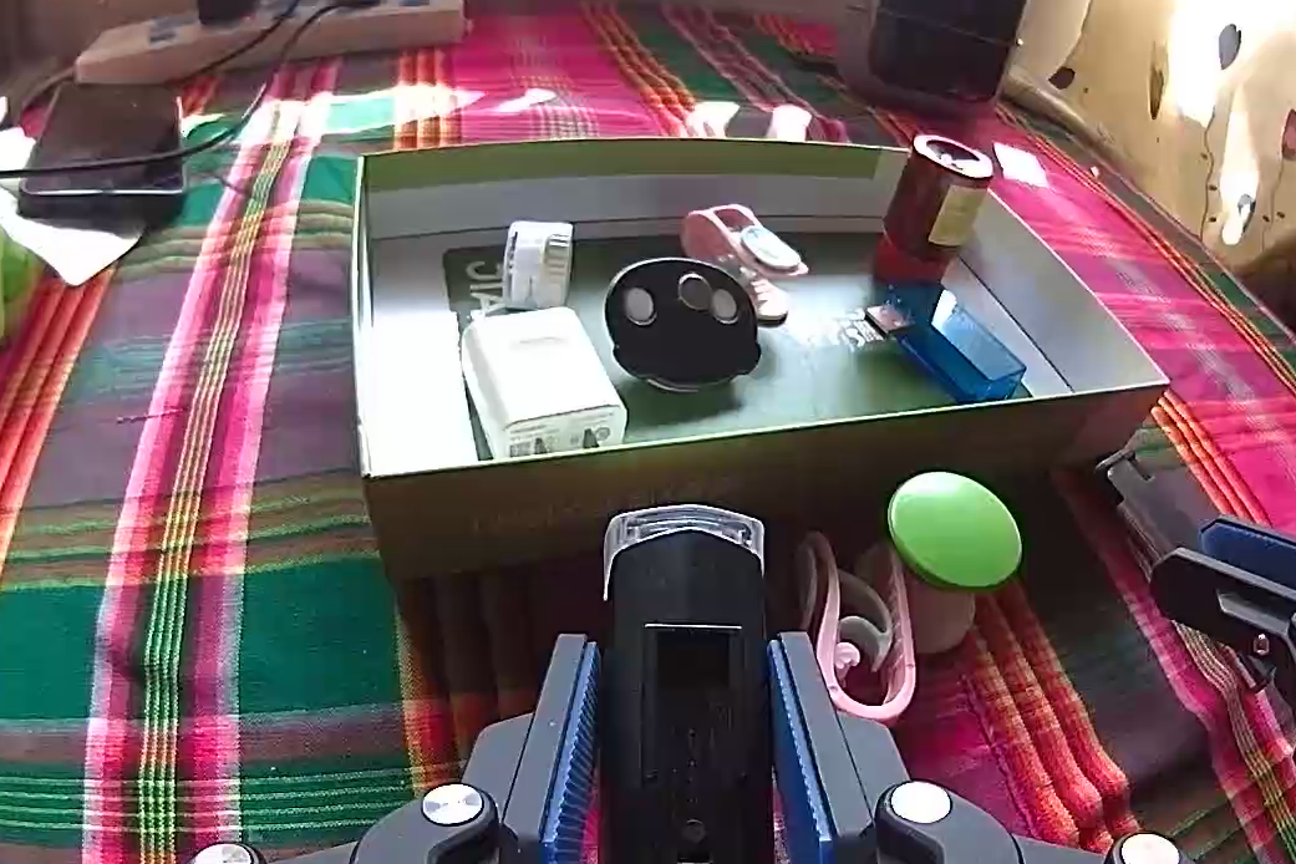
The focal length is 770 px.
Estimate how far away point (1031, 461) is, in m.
0.218
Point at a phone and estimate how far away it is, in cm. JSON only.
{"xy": [106, 150], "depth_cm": 24.8}
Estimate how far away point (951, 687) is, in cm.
17.2
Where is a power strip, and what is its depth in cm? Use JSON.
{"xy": [280, 31], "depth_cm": 36.4}
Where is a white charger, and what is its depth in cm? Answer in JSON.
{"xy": [542, 386], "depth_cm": 18.4}
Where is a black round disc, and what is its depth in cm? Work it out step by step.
Position in the image: (681, 324)
Opposite edges: (606, 296), (760, 354)
Apparent size = √((760 - 606)² + (354 - 296)²) = 165 px
Actual size ≈ 4.8 cm
Distance = focal length × actual size / apparent size = 770 × 4.8 / 165 = 22.4 cm
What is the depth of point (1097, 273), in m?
0.341
